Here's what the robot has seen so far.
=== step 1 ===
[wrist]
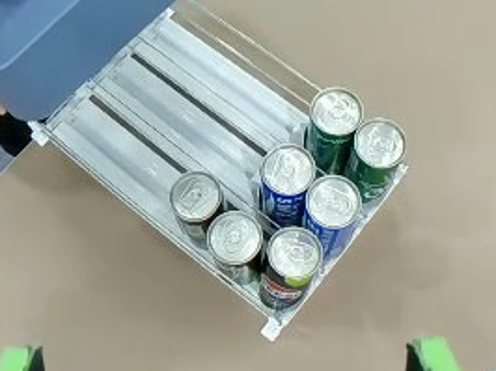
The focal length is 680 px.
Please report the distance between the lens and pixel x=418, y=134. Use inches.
31.0 inches
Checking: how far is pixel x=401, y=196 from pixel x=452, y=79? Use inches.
6.8 inches
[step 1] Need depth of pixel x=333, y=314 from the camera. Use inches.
28.5 inches
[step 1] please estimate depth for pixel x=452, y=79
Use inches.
31.9 inches
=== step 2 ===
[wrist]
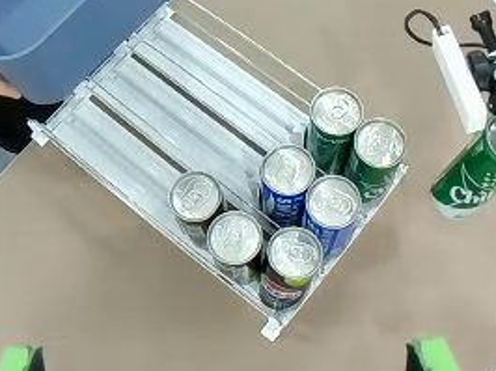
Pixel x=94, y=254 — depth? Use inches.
29.5 inches
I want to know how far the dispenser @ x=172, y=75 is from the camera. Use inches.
32.0 inches
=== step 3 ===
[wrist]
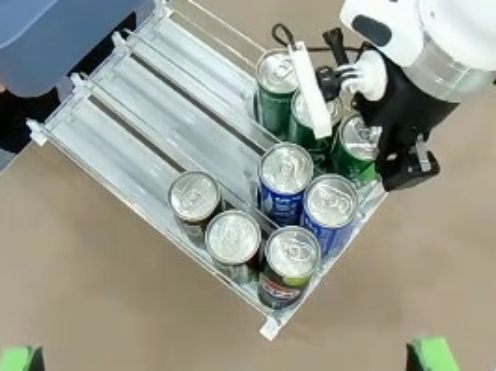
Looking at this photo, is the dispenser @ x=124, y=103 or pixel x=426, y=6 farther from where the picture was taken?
the dispenser @ x=124, y=103
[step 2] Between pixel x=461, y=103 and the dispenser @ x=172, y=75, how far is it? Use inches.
17.8 inches
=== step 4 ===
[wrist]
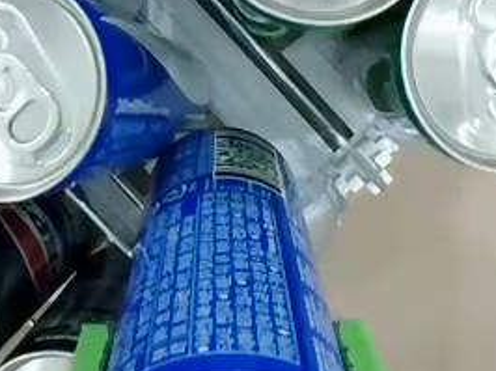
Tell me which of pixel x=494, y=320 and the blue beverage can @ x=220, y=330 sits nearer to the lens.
the blue beverage can @ x=220, y=330
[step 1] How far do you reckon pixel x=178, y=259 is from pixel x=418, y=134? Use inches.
12.6 inches
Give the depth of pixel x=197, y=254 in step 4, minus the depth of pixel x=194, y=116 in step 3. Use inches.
-26.0 inches
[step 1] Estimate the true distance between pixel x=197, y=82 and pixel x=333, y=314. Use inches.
12.6 inches
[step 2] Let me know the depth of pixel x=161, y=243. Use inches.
29.6 inches
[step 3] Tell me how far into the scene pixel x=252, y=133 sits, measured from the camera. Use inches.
31.0 inches
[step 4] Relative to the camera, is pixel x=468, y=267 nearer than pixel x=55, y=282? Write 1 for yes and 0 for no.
0
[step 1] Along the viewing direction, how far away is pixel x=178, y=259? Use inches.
29.3 inches
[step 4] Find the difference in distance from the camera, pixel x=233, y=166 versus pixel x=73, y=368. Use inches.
2.3 inches
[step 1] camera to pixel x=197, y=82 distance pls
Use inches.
31.9 inches
